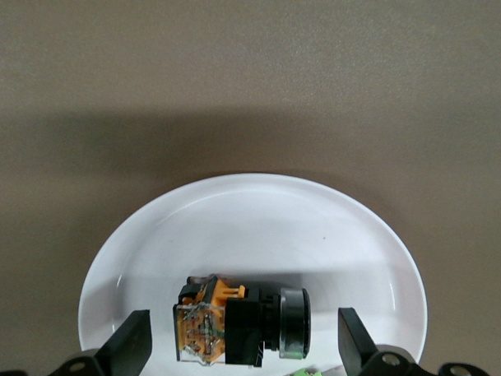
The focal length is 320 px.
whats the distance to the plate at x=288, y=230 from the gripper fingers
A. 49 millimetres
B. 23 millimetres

A.

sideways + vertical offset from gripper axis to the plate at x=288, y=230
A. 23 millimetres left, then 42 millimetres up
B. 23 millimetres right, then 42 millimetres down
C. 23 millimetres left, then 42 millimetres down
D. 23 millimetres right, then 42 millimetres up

D.

